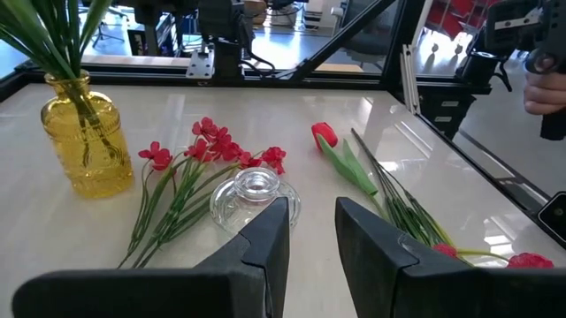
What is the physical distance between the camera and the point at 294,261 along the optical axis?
0.908 ft

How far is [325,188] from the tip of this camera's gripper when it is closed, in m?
0.262

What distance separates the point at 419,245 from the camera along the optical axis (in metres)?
0.069

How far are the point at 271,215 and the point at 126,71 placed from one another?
61.2cm

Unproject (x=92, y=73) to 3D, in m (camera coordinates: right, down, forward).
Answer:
(-0.368, -0.168, 0.541)

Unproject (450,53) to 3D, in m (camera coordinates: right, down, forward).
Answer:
(2.136, -1.405, 3.678)

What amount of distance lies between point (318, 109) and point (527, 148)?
2.616 m

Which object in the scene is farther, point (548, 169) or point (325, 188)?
point (548, 169)

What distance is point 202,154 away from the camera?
0.342 m

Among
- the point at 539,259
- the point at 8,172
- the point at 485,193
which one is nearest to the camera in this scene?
the point at 539,259

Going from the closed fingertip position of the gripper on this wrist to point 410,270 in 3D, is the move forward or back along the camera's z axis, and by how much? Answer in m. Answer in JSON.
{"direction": "back", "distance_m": 0.053}

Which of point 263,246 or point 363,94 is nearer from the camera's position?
point 263,246

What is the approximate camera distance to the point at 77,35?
0.784ft

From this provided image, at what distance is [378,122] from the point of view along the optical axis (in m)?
0.534

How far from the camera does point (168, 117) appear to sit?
46.6 centimetres

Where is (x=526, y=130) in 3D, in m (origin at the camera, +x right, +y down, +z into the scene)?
(2.228, -0.292, 2.620)

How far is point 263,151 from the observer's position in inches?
16.52

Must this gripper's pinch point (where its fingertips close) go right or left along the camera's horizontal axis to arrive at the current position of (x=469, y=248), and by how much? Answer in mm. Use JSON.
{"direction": "right", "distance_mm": 191}

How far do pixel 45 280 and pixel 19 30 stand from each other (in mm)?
273

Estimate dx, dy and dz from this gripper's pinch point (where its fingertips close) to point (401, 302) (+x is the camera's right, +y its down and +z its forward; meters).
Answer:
(0.014, 0.010, -0.052)

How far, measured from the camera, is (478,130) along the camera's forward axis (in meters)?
2.515

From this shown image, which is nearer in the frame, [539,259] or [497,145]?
[539,259]

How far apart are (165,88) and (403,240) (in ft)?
1.884

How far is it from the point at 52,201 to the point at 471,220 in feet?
1.569

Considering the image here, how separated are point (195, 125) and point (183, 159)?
0.060m

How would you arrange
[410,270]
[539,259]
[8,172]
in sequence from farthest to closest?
[8,172] > [539,259] > [410,270]

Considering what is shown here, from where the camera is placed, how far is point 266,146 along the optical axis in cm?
43.2
